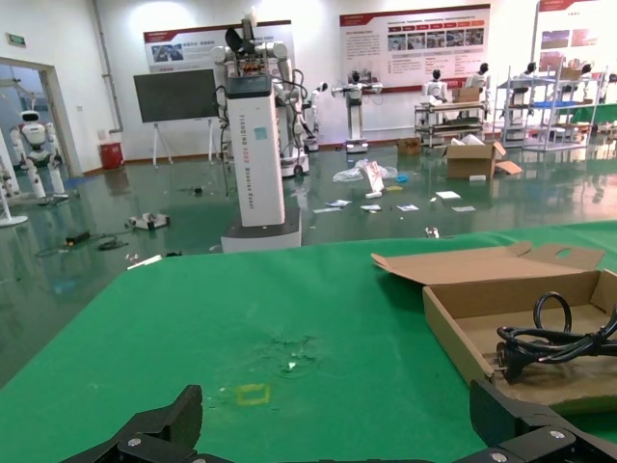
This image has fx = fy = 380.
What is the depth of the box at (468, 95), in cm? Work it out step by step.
Real span ~ 43.5 cm
Opposite edges: (452, 95), (479, 95)
Span in pixels = 479 - 452 = 27 px
Distance = focal length * real span / span in pixels = 380 * 43.5 / 27 = 612.2 cm
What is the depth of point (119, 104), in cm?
651.3
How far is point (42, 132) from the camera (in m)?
4.441
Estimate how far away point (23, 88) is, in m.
5.281
